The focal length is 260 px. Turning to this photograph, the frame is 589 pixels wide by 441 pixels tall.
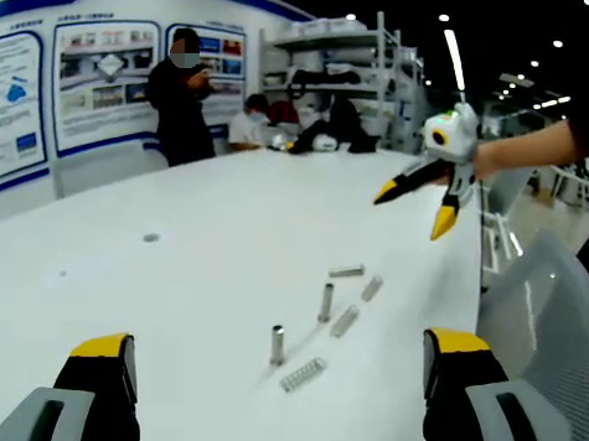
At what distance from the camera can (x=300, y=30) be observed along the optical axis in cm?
240.0

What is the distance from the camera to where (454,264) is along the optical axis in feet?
1.483

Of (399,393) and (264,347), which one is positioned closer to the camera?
(399,393)

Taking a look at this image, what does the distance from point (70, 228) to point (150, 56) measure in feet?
6.322

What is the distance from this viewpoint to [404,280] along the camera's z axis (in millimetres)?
410

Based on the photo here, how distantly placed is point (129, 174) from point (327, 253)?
35.79 inches

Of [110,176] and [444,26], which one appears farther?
[444,26]

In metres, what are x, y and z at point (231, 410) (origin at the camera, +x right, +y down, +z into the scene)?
(-0.058, 0.188, 0.204)

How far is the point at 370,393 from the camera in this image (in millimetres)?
228

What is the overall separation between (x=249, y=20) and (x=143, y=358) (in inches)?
124.12

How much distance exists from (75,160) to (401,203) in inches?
46.39

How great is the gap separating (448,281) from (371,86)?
7.286 feet

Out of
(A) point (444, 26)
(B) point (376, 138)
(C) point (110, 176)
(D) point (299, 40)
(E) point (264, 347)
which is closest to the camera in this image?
(E) point (264, 347)

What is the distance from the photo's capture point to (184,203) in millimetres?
678

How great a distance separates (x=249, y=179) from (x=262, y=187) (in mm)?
112

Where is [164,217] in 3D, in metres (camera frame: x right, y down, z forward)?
(-0.322, -0.006, 0.597)

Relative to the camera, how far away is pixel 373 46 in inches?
91.28

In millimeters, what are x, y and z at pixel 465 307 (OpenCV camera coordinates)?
(274, 139, 338)

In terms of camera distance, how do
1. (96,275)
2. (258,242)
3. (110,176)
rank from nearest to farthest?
(96,275)
(258,242)
(110,176)

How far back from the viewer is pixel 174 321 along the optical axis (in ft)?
1.000

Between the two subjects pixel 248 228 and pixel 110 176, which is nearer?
pixel 248 228

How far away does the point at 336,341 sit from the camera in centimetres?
29.8

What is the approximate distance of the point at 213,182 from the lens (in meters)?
0.861
